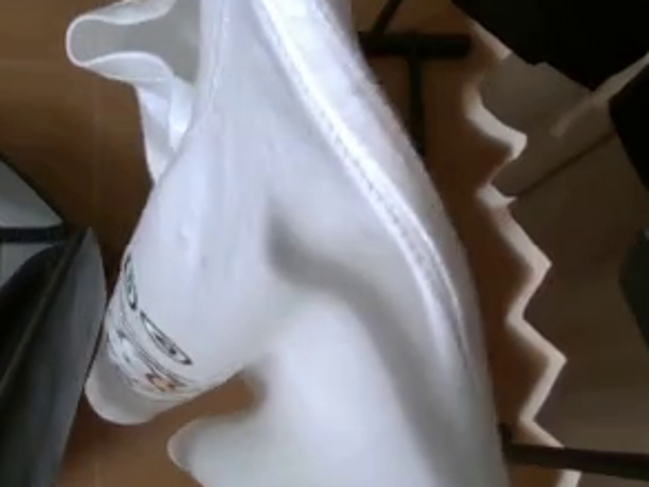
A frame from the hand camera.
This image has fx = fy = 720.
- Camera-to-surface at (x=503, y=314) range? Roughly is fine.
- The surface at (x=503, y=314) is at a depth of 1.3 m.
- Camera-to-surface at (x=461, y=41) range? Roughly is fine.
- The surface at (x=461, y=41) is at a depth of 1.4 m.
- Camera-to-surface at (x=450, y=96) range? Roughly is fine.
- The surface at (x=450, y=96) is at a depth of 1.4 m.
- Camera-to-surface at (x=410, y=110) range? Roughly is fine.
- The surface at (x=410, y=110) is at a depth of 1.4 m.
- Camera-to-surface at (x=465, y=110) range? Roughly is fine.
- The surface at (x=465, y=110) is at a depth of 1.4 m.
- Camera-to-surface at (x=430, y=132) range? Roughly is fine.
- The surface at (x=430, y=132) is at a depth of 1.3 m.
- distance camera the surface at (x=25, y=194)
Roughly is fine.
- The surface at (x=25, y=194) sits 1.0 m from the camera.
